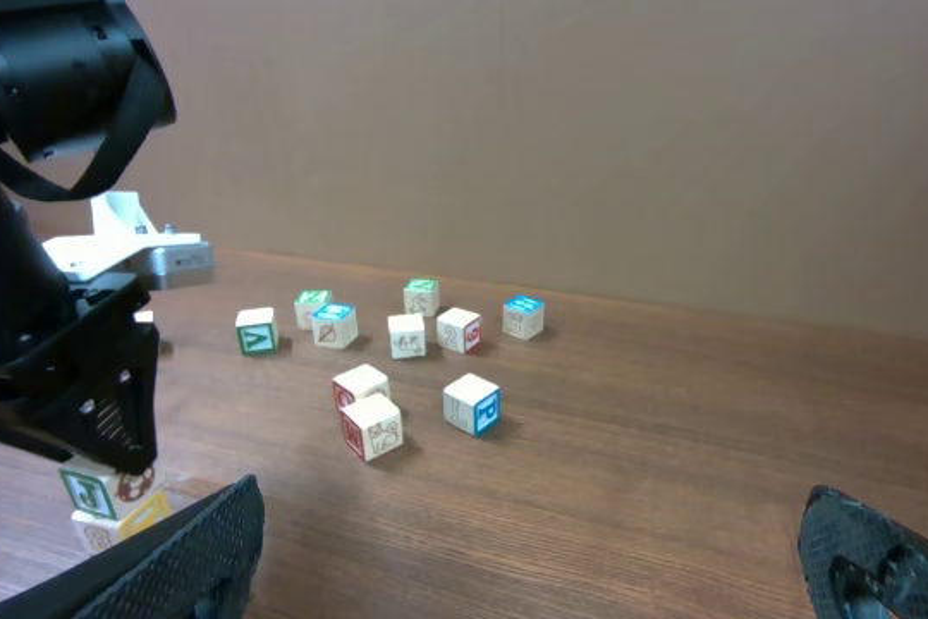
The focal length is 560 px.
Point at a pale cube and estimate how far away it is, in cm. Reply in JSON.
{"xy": [372, 415], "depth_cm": 37.2}
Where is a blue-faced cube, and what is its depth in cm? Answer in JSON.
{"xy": [471, 394], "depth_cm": 39.8}
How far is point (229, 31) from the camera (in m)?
0.62
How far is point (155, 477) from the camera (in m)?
0.30
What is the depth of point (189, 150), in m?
0.70
